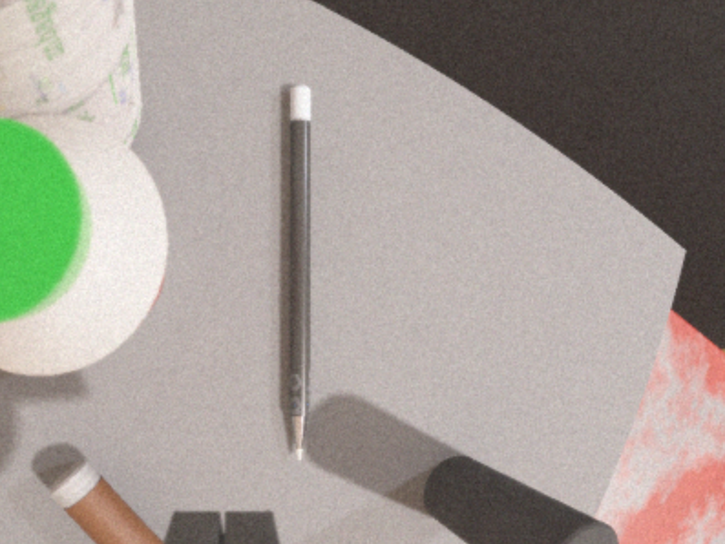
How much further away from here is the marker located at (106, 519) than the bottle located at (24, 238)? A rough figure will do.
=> 4 inches.
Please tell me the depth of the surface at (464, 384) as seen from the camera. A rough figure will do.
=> 9 inches.
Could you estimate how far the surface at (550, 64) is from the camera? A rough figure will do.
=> 25 inches.
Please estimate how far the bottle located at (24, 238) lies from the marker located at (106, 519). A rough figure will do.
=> 5 inches.
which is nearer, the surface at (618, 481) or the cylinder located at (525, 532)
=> The cylinder located at (525, 532).
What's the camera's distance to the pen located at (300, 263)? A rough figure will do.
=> 8 inches.
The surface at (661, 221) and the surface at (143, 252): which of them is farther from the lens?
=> The surface at (661, 221).
